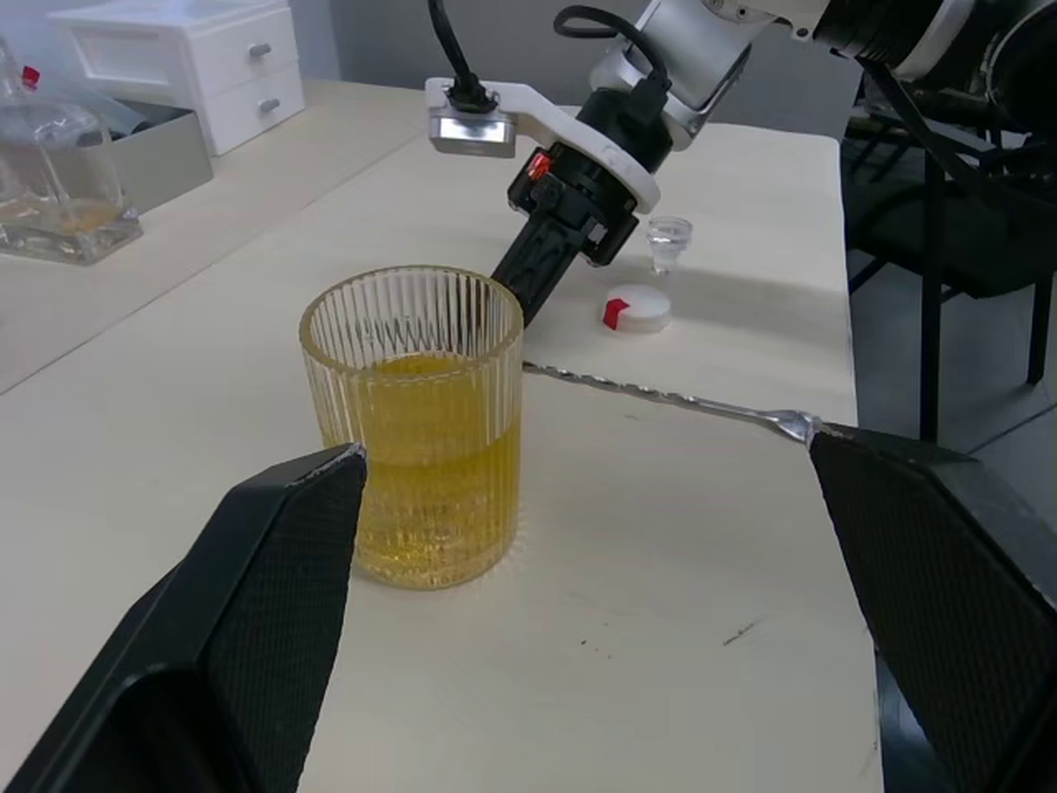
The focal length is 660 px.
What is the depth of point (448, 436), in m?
0.19
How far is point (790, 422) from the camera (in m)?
0.31
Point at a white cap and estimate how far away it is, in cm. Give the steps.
Location: (636, 309)
Opposite edges: (603, 308), (669, 308)
Size in the image = 669 - 603 = 66 px
Actual size ≈ 3.7 cm
Distance from the camera = focal length · actual size / size in the image = 660 · 3.7 / 66 = 37.0 cm
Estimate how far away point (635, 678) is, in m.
0.21
